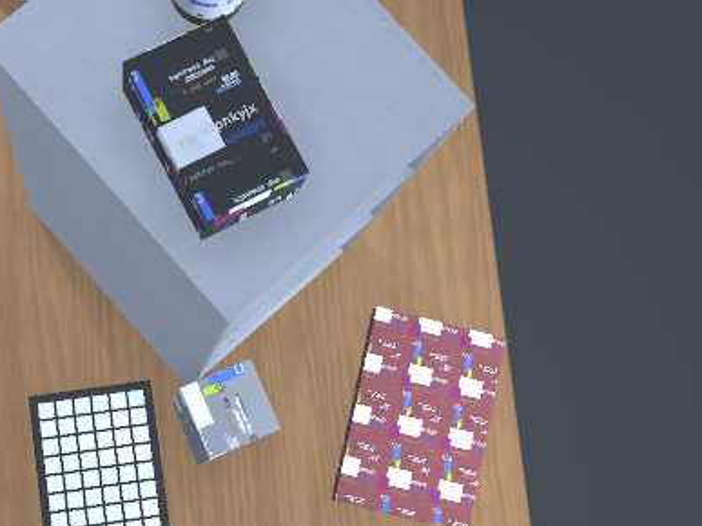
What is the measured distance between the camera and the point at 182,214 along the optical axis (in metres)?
0.923

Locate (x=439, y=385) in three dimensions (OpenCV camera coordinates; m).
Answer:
(0.094, 0.130, 1.471)

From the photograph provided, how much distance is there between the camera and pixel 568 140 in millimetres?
2575

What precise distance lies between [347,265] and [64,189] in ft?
1.509

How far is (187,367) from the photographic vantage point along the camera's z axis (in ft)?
4.309

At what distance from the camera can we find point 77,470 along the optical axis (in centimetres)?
140.9

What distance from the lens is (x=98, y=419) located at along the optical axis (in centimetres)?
141.9

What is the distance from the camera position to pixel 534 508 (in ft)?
8.020

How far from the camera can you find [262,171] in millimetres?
871

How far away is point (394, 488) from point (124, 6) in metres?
0.684

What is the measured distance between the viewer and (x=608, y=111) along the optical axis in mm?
2598

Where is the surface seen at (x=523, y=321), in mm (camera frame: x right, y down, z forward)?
(308, 105, 2500)

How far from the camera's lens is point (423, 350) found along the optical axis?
1475mm

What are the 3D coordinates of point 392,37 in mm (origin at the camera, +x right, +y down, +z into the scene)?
(30, -161, 970)
